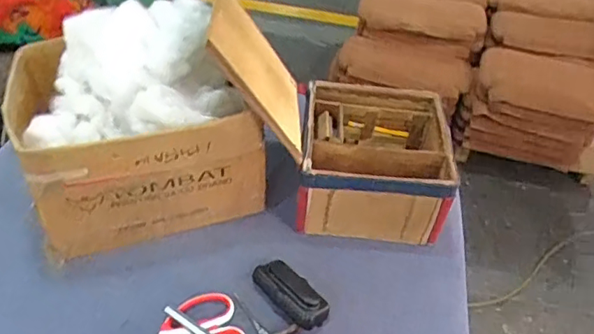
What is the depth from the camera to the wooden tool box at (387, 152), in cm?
84.8
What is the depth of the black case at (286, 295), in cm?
71.0
